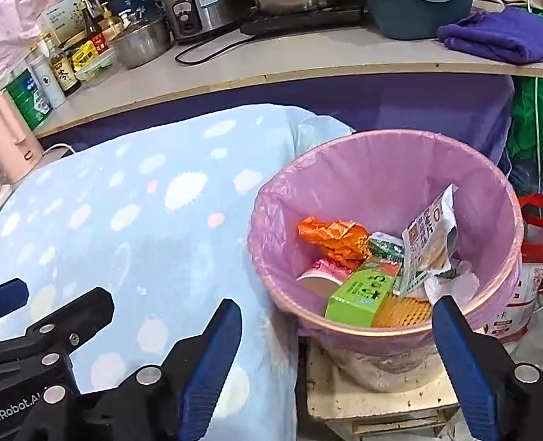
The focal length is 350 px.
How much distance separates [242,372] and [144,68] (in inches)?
34.85

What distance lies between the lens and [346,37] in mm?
602

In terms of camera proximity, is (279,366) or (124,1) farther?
(124,1)

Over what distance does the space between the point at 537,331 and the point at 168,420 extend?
1075 millimetres

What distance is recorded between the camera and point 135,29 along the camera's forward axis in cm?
85.6

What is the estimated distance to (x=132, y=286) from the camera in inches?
13.83

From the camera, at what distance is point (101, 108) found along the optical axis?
29.42 inches

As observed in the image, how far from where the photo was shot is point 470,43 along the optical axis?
433 millimetres

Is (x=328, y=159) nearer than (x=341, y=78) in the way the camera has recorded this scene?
Yes

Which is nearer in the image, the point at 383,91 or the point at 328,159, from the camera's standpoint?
the point at 328,159

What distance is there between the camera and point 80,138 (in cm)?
82.8

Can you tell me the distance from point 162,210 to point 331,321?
0.27m

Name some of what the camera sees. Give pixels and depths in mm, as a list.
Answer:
- low wooden block (380, 403): 402 mm
- orange wrapper (335, 236): 381 mm
- green drink carton (363, 293): 286 mm
- printed snack packet (428, 234): 346 mm
- pink-and-white cup (321, 276): 363 mm
- waste bin (499, 200): 276 mm

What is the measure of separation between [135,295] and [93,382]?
0.339ft

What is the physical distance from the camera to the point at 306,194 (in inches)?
14.92

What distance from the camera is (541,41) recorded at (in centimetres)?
37.7

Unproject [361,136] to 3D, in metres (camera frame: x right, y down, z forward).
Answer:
(0.099, -0.095, 0.377)

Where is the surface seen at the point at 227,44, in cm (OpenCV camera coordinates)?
(-12.0, -41.9, 76.9)
